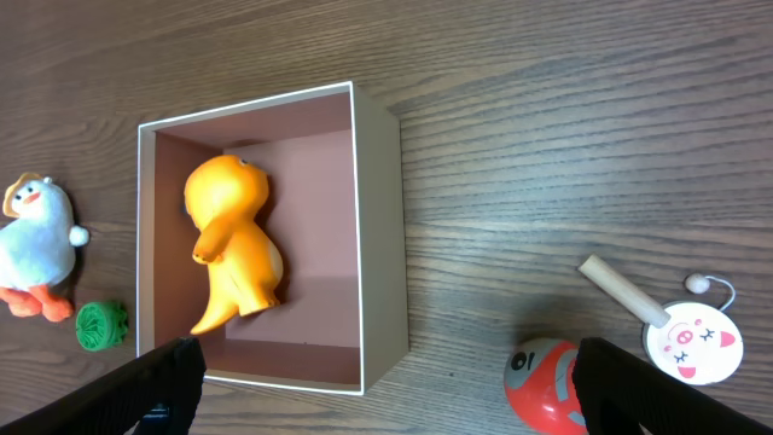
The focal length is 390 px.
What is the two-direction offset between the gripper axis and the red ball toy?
0.093 m right, then 0.105 m down
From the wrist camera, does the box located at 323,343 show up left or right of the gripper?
left
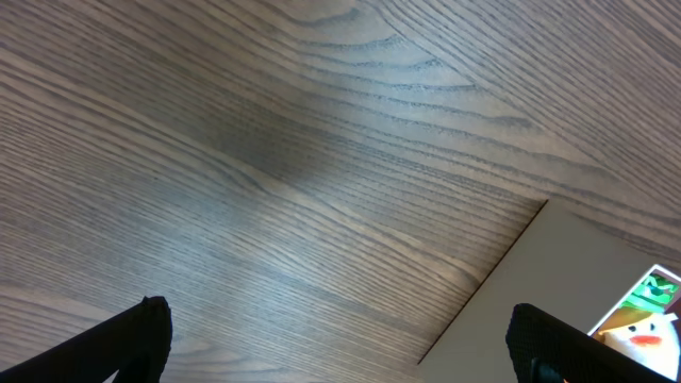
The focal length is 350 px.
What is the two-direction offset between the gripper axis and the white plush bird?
0.244 m right, then 0.156 m down
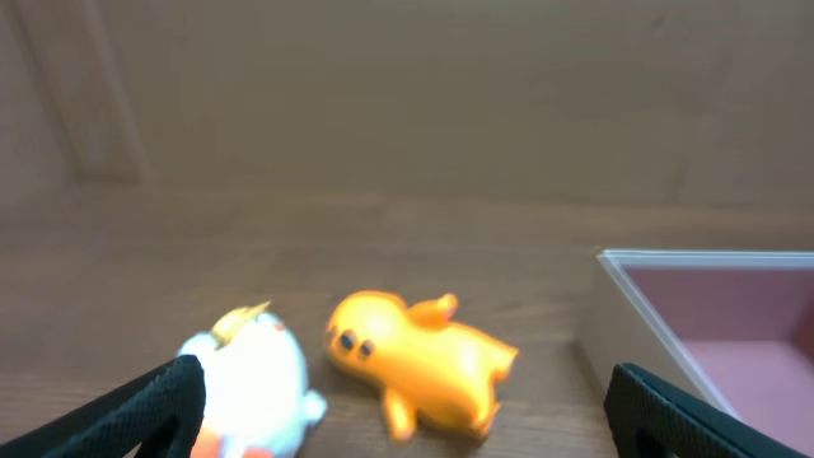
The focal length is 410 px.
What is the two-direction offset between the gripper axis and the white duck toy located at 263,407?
0.080 m left, then 0.117 m down
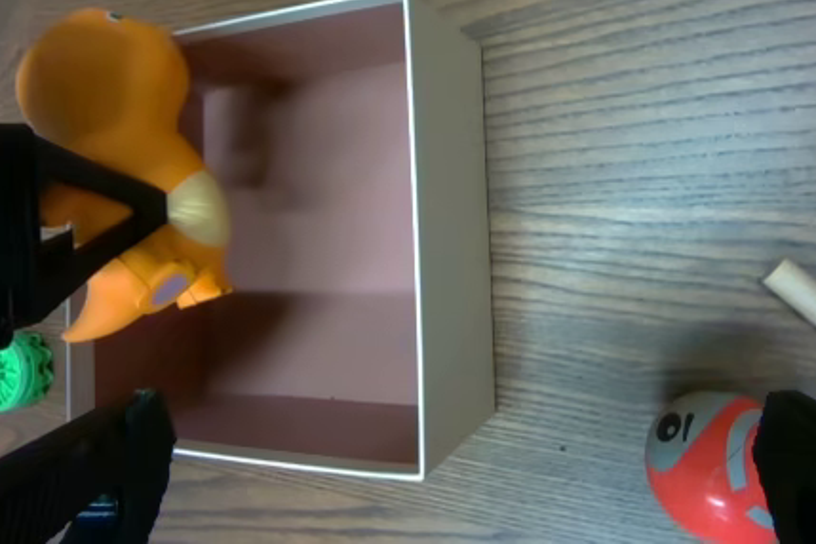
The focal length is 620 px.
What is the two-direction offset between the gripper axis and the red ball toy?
0.092 m right, then 0.117 m down
